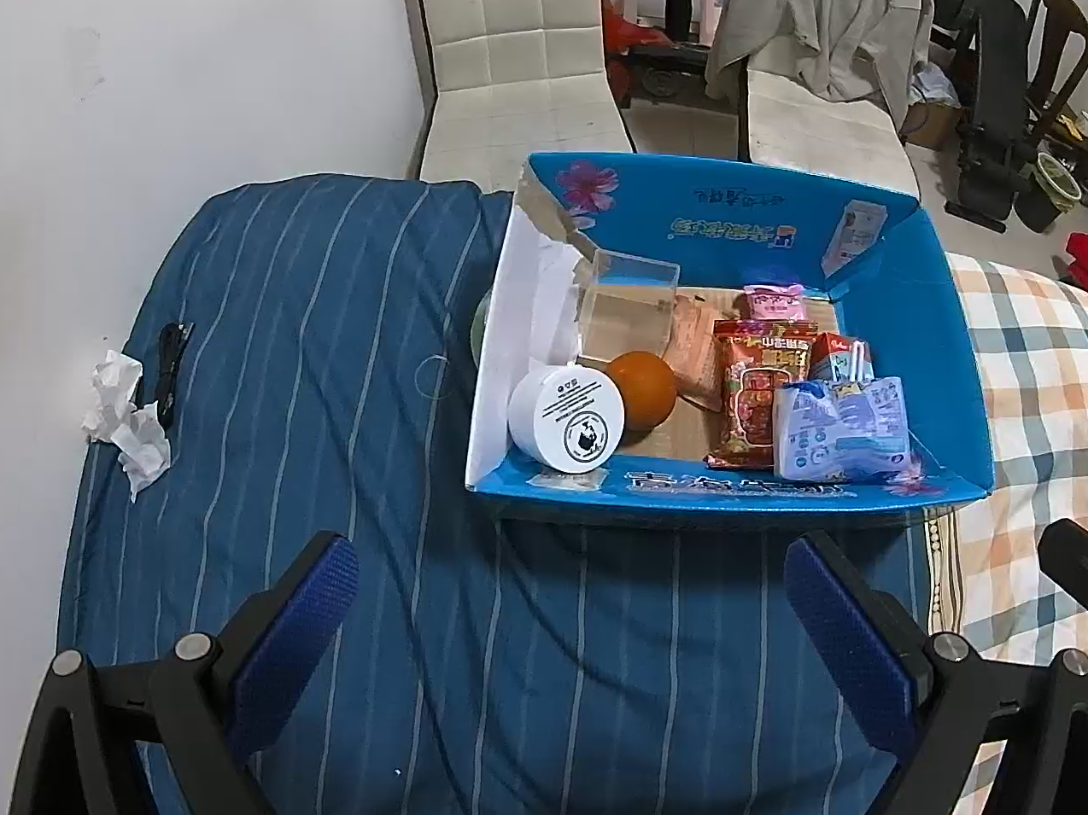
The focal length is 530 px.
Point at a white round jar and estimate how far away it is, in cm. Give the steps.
Pixel: (568, 421)
Edge pixels: (507, 419), (624, 419)
Apparent size = 624 - 507 = 117 px
Real size ~ 7.6 cm
Depth = focal length * real size / apparent size = 530 * 7.6 / 117 = 34.4 cm
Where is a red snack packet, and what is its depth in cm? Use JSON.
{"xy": [756, 391], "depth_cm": 37.3}
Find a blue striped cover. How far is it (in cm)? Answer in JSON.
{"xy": [291, 348], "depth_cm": 41.8}
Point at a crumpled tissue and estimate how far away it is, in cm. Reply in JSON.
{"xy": [125, 421], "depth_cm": 34.4}
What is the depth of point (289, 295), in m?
0.441
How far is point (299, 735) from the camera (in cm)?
28.5
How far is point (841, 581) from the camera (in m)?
0.086
